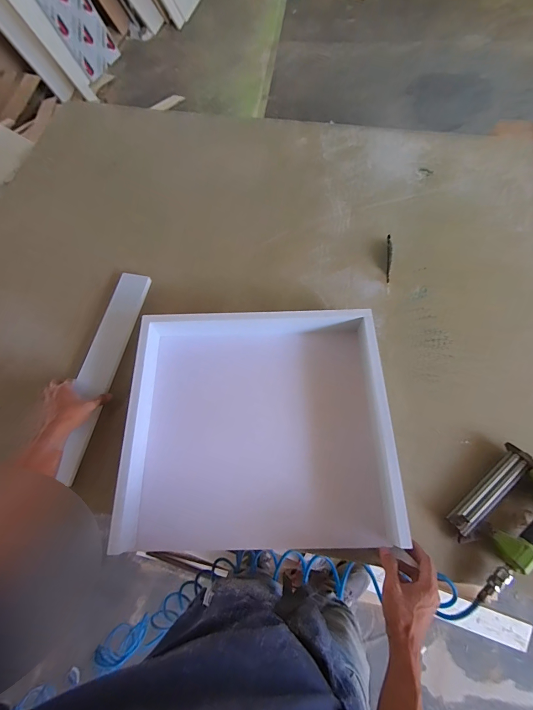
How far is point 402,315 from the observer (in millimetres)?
756

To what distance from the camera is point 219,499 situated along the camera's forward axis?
0.628 metres

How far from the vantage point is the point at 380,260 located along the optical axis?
810mm

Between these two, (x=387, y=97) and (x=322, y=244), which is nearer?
(x=322, y=244)

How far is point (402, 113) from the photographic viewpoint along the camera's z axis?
211.5 cm

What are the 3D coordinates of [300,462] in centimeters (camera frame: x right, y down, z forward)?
(7.1, 22.5, 66.0)

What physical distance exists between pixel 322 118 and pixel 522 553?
2.584 meters

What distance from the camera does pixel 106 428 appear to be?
0.683 metres

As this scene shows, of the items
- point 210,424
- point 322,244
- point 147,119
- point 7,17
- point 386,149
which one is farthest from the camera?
point 7,17

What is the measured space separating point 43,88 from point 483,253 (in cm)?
243.0

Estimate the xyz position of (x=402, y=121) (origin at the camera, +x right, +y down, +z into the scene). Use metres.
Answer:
(0.913, -1.573, 2.125)

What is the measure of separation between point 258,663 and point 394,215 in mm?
955

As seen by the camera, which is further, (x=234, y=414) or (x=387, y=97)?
(x=387, y=97)

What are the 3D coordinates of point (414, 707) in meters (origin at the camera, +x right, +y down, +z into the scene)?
(0.180, 0.429, 0.384)

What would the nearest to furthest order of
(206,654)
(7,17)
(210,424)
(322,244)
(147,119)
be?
(206,654), (210,424), (322,244), (147,119), (7,17)

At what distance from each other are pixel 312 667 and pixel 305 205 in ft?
3.107

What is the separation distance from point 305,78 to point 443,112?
3.143 ft

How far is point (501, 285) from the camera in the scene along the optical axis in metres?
0.771

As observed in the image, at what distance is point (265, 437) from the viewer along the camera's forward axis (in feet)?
2.215

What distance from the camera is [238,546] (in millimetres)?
601

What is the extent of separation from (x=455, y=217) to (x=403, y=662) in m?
0.971

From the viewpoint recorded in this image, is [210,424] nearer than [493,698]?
Yes

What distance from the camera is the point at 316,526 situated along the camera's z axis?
1.998 feet
